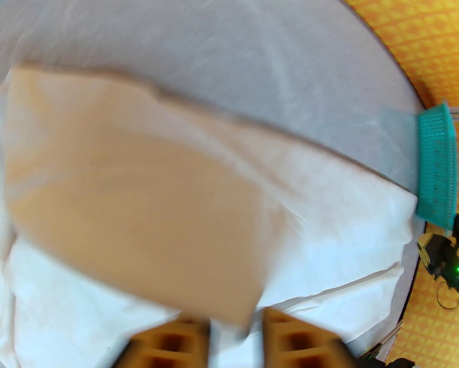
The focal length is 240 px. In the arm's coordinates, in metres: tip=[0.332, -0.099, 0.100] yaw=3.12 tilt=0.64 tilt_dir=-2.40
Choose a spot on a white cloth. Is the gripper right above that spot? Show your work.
White cloth: at (351, 230)
Spot straight below the gripper: (160, 249)
Gap right in the image ≈ 0.252 m
Gap up in the image ≈ -0.017 m (as if seen from straight overhead; perspective puts the point's pixel above the landing spot)
Image right, in the arm's axes = (cos(yaw), sin(yaw)) = (cos(3.12), sin(3.12)) = (-1.000, 0.022)
Image up, in the arm's axes = (-sin(yaw), cos(yaw)) = (-0.022, -1.000)
Move = gap right × image right + gap up × image up = 0.252 × (-1.000, 0.022) + (-0.017) × (-0.022, -1.000) = (-0.252, 0.023) m
New position = tip + move = (0.332, -0.099) + (-0.252, 0.023) = (0.080, -0.076) m
Distance to move = √((-0.252)² + 0.023²) = 0.253 m
Lined up (within 0.02 m)? 0.253 ≥ 0.02, so no
